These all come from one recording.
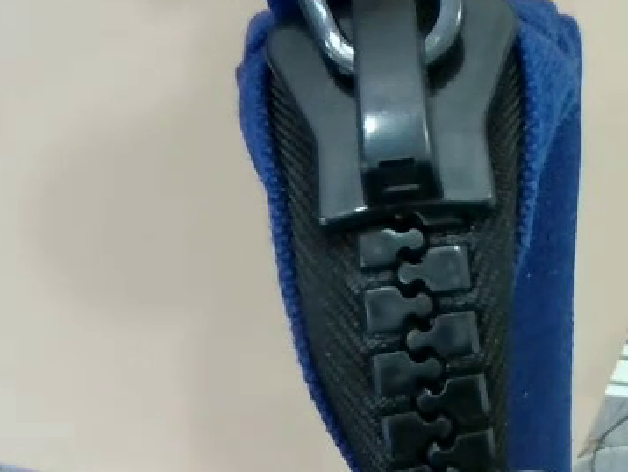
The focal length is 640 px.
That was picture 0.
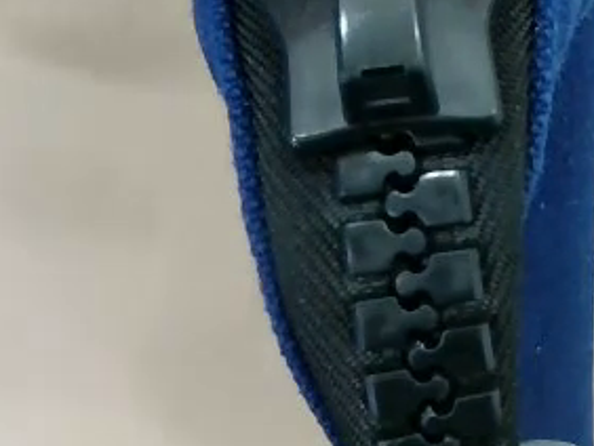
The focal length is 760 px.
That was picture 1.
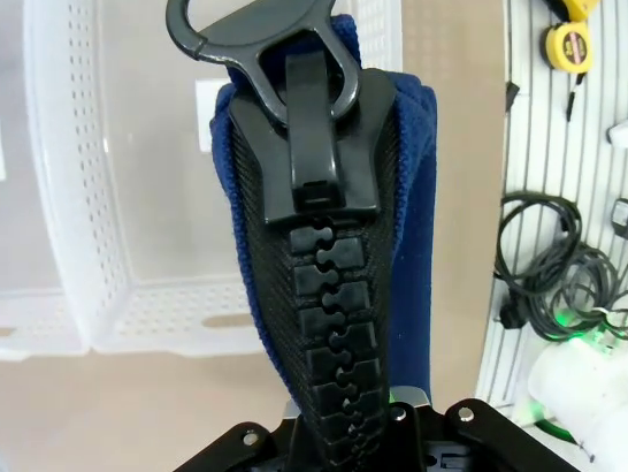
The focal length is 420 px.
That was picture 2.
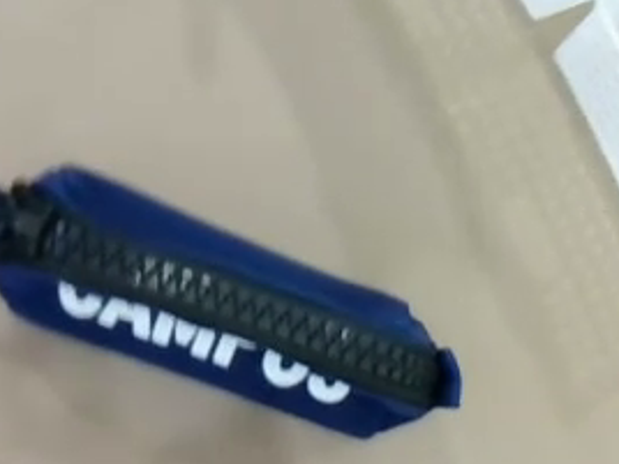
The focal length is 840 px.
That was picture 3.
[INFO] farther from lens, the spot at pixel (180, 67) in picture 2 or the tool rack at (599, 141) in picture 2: tool rack at (599, 141) in picture 2
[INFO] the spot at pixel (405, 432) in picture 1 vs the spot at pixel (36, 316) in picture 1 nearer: spot at pixel (405, 432) in picture 1
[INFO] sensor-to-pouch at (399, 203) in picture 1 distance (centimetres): 7.2
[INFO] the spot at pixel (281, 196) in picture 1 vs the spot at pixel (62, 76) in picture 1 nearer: spot at pixel (281, 196) in picture 1
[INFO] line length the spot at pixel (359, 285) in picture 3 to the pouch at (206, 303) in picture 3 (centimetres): 12.3
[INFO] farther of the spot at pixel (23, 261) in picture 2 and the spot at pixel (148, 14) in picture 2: spot at pixel (23, 261) in picture 2
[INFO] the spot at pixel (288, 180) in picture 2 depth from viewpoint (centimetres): 7.4
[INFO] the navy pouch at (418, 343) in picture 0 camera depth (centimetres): 7.2
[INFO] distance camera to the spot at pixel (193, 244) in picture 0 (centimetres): 35.8
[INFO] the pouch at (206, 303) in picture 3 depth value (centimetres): 32.6
